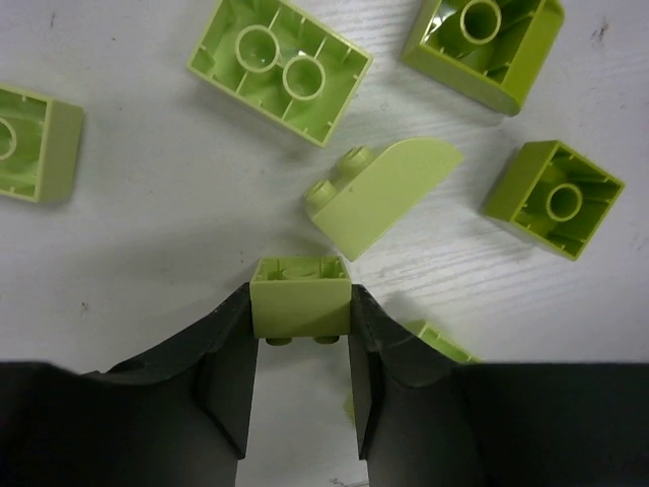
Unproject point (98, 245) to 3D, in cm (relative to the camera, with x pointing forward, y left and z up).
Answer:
(14.5, 8.4, 0.2)

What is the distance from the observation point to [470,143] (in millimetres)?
152

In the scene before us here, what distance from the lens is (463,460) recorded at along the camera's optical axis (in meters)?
0.040

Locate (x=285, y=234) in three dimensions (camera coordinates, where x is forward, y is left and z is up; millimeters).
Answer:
(152, 16, 5)

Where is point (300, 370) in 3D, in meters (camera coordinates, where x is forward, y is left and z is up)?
(0.165, 0.011, -0.051)

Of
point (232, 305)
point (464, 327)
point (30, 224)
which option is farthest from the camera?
point (464, 327)

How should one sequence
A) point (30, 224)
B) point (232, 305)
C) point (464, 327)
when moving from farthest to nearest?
point (464, 327) > point (30, 224) > point (232, 305)

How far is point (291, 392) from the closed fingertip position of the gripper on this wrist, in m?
0.048

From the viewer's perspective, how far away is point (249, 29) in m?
0.114

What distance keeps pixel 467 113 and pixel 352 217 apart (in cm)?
6.8

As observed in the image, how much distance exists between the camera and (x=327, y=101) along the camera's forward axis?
124mm

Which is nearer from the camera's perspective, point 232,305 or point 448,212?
point 232,305

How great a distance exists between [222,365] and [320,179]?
0.084 metres

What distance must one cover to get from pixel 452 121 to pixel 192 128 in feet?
0.314

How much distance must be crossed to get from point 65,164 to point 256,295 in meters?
0.075

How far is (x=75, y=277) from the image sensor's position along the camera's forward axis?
0.481 ft

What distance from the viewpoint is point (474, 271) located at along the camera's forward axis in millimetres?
164

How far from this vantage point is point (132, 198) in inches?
5.62

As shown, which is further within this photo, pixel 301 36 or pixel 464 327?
pixel 464 327

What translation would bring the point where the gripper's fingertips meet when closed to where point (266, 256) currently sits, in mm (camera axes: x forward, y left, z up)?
(3, 18, 14)

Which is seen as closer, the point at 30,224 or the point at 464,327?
the point at 30,224

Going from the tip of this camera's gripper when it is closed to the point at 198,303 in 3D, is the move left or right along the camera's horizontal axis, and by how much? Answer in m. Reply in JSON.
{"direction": "left", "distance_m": 0.044}

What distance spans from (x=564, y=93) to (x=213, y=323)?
0.152 metres

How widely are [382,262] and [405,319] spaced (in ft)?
0.088

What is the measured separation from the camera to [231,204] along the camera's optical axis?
147 mm

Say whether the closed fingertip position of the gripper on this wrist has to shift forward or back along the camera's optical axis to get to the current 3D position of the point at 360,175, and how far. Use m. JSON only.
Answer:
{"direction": "back", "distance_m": 0.031}

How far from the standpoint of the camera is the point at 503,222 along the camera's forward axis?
0.144 m
